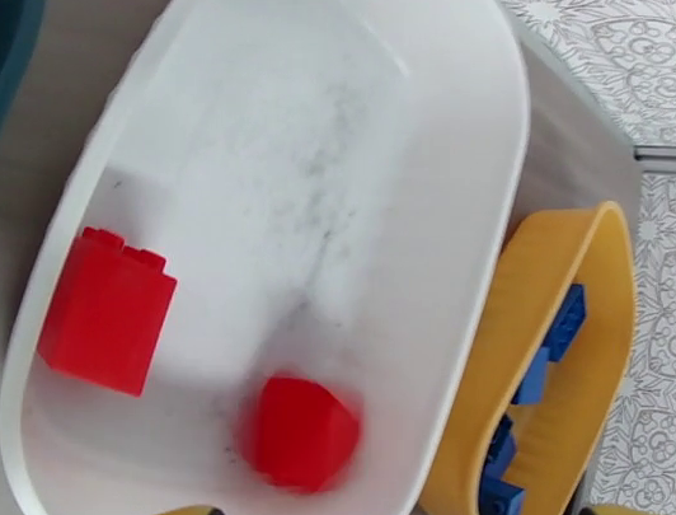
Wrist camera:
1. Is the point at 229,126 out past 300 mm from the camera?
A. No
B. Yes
A.
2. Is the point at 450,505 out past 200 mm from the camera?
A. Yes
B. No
A.
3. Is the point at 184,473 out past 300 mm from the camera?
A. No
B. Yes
A.
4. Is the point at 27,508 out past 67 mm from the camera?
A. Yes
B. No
A.
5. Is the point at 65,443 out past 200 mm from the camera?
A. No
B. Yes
A.
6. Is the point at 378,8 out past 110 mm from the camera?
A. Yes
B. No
A.
